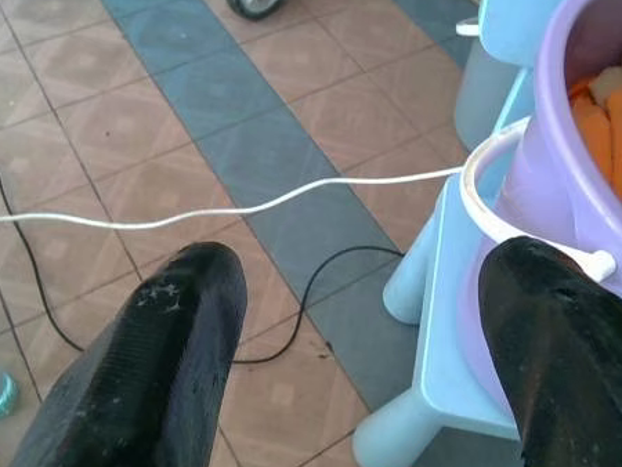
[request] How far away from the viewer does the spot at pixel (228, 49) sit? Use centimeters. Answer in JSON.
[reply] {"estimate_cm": 113.4}
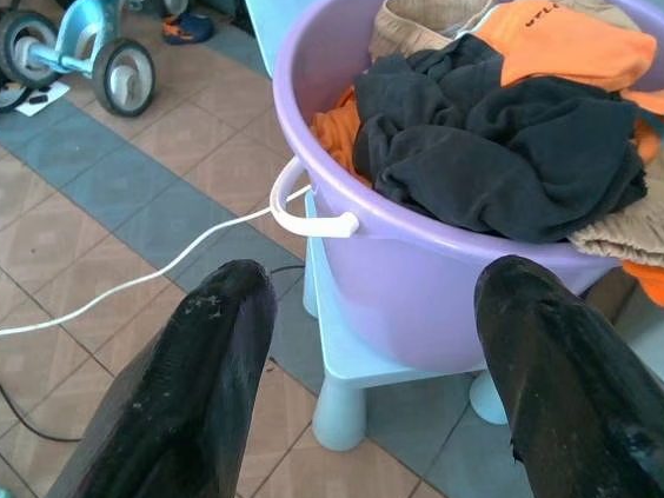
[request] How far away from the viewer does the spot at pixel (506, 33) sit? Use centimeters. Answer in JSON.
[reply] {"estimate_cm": 37.4}
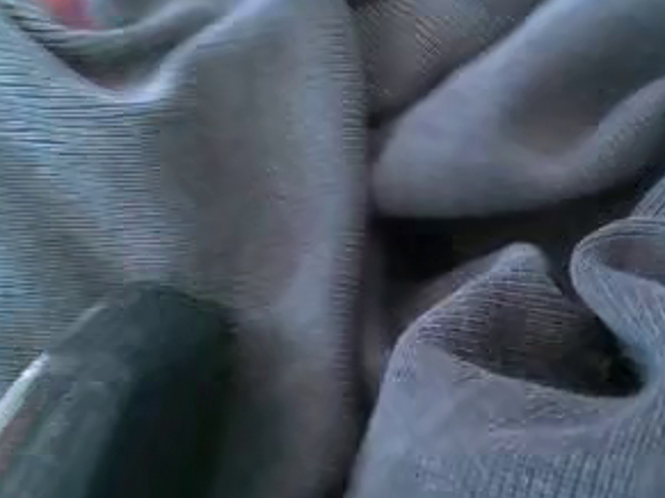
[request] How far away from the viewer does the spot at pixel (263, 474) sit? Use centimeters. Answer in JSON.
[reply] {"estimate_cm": 9.3}
